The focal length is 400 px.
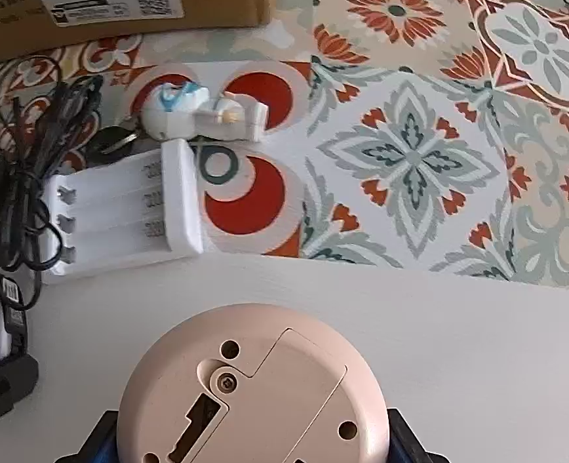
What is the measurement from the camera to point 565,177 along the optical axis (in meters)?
0.161

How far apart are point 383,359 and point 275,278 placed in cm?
5.0

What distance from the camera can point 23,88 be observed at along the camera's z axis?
19.5 cm

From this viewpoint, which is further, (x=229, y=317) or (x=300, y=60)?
(x=300, y=60)

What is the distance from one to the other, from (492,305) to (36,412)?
0.196 metres

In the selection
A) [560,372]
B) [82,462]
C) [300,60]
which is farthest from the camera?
[300,60]

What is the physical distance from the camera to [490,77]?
7.05 inches

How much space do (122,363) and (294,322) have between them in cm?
8.8

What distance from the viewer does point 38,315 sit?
150mm

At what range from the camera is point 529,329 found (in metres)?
0.140

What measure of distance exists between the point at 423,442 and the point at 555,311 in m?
0.080

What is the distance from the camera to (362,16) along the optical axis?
0.194 meters

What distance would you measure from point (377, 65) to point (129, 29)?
0.420ft

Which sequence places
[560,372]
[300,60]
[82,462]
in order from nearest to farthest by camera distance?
1. [82,462]
2. [560,372]
3. [300,60]

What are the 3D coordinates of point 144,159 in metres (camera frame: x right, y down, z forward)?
(-0.057, -0.032, 0.159)

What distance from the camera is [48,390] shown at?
0.140m

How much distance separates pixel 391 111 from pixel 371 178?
3.7 cm

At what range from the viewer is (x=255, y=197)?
0.162 metres

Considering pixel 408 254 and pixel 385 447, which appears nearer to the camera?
pixel 385 447

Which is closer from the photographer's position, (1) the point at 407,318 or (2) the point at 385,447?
(2) the point at 385,447

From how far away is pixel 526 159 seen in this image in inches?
6.47

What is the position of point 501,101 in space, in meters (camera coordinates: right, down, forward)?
(0.107, -0.070, 0.175)

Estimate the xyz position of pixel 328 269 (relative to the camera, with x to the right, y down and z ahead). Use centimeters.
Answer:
(1.7, 1.4, 15.1)
